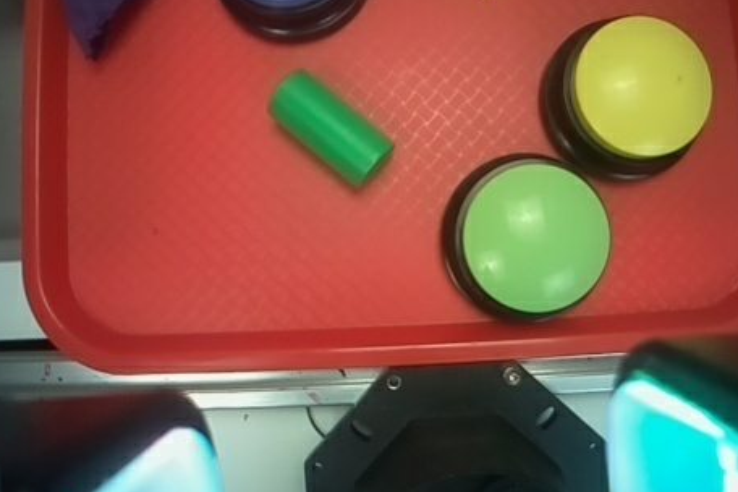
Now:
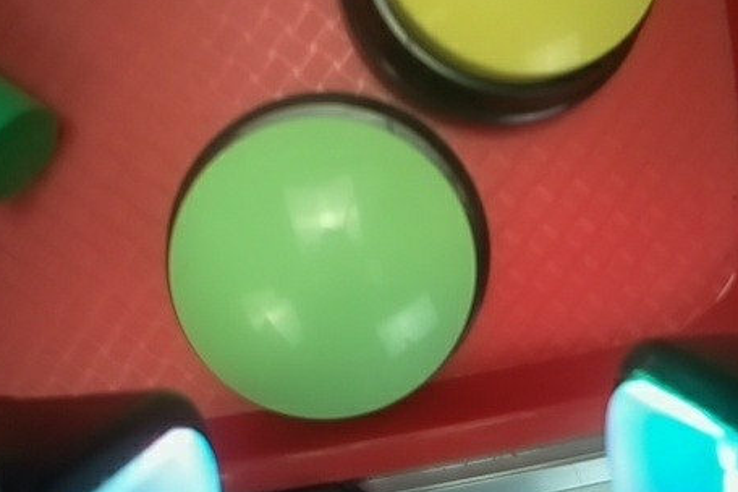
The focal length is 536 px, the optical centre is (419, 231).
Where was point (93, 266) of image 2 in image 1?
[394, 230]
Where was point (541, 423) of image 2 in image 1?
[630, 339]
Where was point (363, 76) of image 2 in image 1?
[547, 147]
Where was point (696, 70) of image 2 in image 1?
[726, 161]
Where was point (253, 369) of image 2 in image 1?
[497, 280]
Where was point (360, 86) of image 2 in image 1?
[546, 152]
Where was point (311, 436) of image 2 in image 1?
[504, 333]
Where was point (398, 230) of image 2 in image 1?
[574, 221]
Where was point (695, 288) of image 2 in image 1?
[719, 283]
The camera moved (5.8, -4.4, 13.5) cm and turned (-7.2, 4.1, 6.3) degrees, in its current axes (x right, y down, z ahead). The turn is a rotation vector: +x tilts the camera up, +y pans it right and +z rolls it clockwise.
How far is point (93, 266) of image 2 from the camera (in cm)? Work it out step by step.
Same point in image 1: (394, 230)
Lens distortion: too large to triangulate
Estimated depth ≈ 15.0 cm
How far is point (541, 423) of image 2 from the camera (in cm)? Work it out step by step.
Same point in image 1: (630, 339)
Lens distortion: small
Without the rotation = (630, 339) rotated by (7.2, -4.1, -6.3) degrees = (591, 248)
Disparity in y = 248 - 423 = -175 px
Pixels from centre = 248 - 231 = 17 px
Depth = (focal length × move down - pixels from centre × move ahead) / disparity = (536 × (-4.4) - 17 × 13.5) / (-175) = (-2358.4 - 229.5) / (-175) = -2587.9 / (-175) = 14.8 cm
